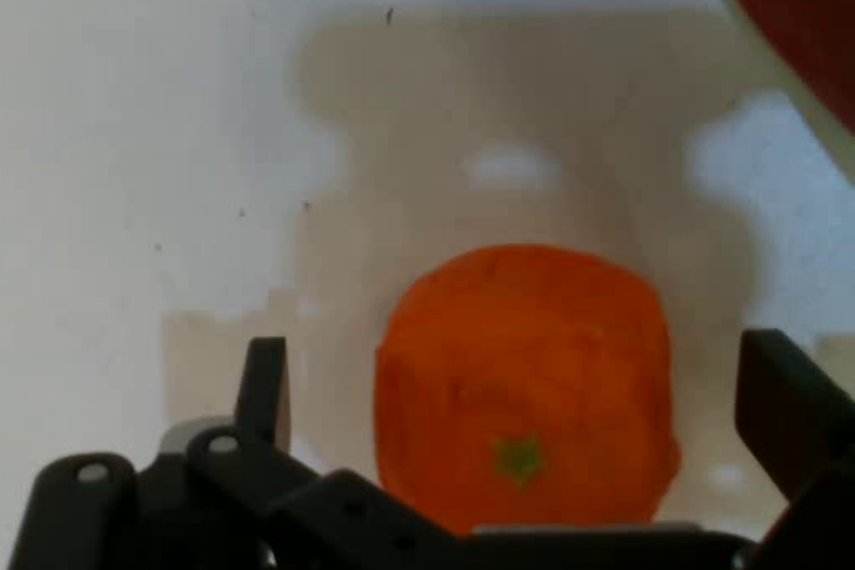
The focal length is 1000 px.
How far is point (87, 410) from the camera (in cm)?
26.4
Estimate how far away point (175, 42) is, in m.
0.25
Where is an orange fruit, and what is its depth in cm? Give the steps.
Pixel: (522, 387)
Opposite edges: (375, 394), (670, 379)
Apparent size = √((670 - 375)² + (394 - 379)²) = 295 px
True size ≈ 5.4 cm
Depth = focal length · true size / apparent size = 1000 · 5.4 / 295 = 18.3 cm
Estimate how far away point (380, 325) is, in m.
0.24
